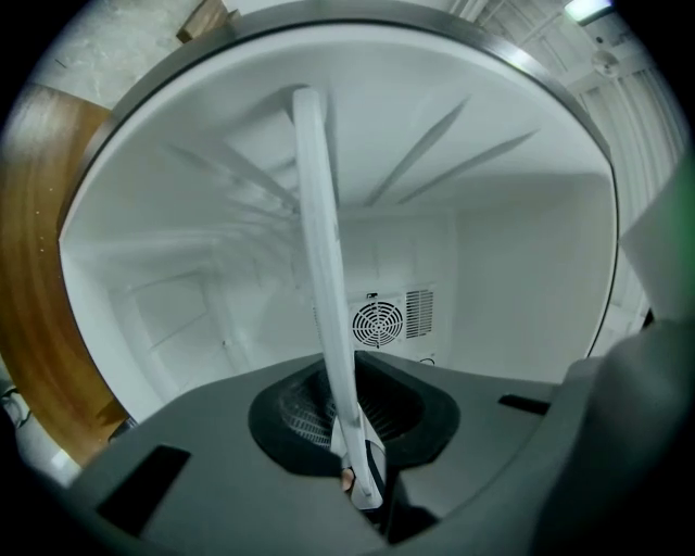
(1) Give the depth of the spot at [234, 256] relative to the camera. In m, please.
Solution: From where the picture was taken, the spot at [234, 256] is about 0.220 metres away.
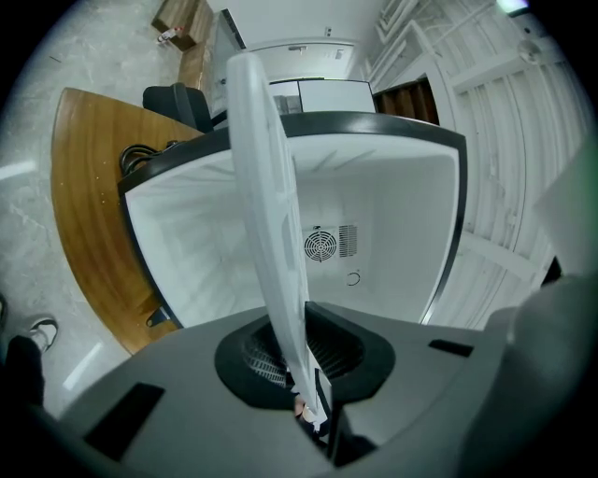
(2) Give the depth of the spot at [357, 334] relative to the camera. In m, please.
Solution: From where the picture was taken, the spot at [357, 334] is about 0.060 metres away.
